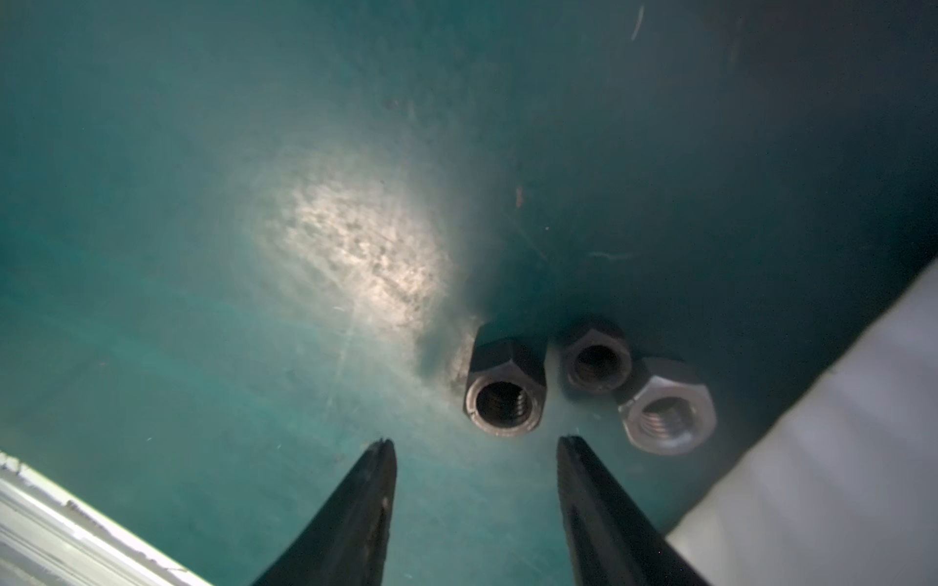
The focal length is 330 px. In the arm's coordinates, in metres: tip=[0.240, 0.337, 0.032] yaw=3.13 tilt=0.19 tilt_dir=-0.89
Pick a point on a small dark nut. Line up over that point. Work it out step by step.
Small dark nut: at (594, 346)
Going straight down, the gripper lands at: (476, 421)
Gap right in the image ≈ 0.035 m
Gap up in the image ≈ 0.031 m
Image right, in the arm's axes = (cos(yaw), sin(yaw)) = (cos(3.13), sin(3.13)) = (-1.000, 0.012)
Image up, in the arm's axes = (-sin(yaw), cos(yaw)) = (-0.012, -1.000)
Move = gap right × image right + gap up × image up = 0.035 × (-1.000, 0.012) + 0.031 × (-0.012, -1.000) = (-0.035, -0.031) m
Target = tip + move = (0.240, 0.337) + (-0.035, -0.031) = (0.205, 0.306) m
Length of the move = √((-0.035)² + (-0.031)²) = 0.047 m
Lined up before the move (within 0.02 m)? 0.047 ≥ 0.02, so no
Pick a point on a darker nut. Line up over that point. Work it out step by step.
Darker nut: at (506, 383)
Going straight down, the gripper lands at: (476, 421)
Gap right in the image ≈ 0.010 m
Gap up in the image ≈ 0.019 m
Image right, in the arm's axes = (cos(yaw), sin(yaw)) = (cos(3.13), sin(3.13)) = (-1.000, 0.012)
Image up, in the arm's axes = (-sin(yaw), cos(yaw)) = (-0.012, -1.000)
Move = gap right × image right + gap up × image up = 0.010 × (-1.000, 0.012) + 0.019 × (-0.012, -1.000) = (-0.010, -0.019) m
Target = tip + move = (0.240, 0.337) + (-0.010, -0.019) = (0.230, 0.318) m
Length of the move = √((-0.010)² + (-0.019)²) = 0.021 m
Lined up before the move (within 0.02 m)? 0.021 ≥ 0.02, so no
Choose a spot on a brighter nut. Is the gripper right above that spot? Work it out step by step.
Brighter nut: at (666, 406)
Going straight down, the gripper lands at: (476, 421)
Gap right in the image ≈ 0.058 m
Gap up in the image ≈ 0.016 m
Image right, in the arm's axes = (cos(yaw), sin(yaw)) = (cos(3.13), sin(3.13)) = (-1.000, 0.012)
Image up, in the arm's axes = (-sin(yaw), cos(yaw)) = (-0.012, -1.000)
Move = gap right × image right + gap up × image up = 0.058 × (-1.000, 0.012) + 0.016 × (-0.012, -1.000) = (-0.058, -0.015) m
Target = tip + move = (0.240, 0.337) + (-0.058, -0.015) = (0.182, 0.322) m
Length of the move = √((-0.058)² + (-0.015)²) = 0.060 m
Lined up (within 0.02 m)? 0.060 ≥ 0.02, so no
